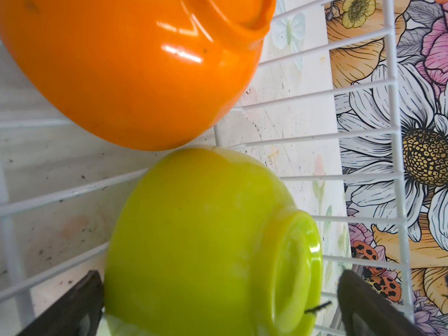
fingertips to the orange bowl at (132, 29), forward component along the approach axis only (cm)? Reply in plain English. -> The orange bowl at (132, 29): 1.4 cm.
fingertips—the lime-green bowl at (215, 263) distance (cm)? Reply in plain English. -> About 1.9 cm straight-line.
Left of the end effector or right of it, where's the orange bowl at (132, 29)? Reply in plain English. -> It's left for the orange bowl at (132, 29).
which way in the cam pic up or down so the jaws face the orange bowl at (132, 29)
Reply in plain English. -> Direction: up.
